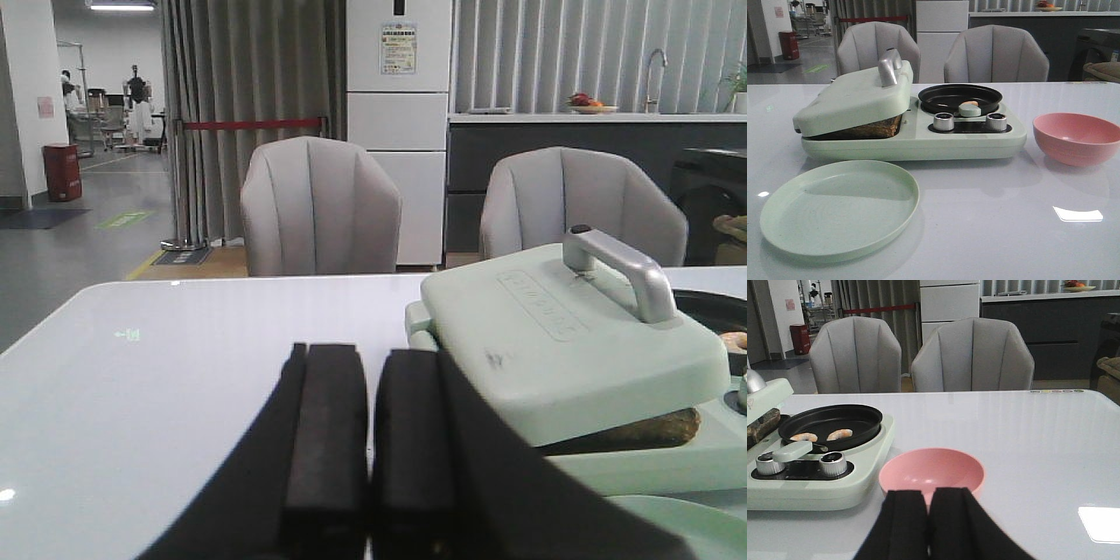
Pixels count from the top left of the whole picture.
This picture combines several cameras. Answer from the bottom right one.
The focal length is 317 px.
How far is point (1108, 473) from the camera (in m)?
0.48
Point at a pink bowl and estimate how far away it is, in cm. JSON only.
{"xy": [932, 471], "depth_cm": 43.2}
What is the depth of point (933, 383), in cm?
132.0
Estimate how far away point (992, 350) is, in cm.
129.4
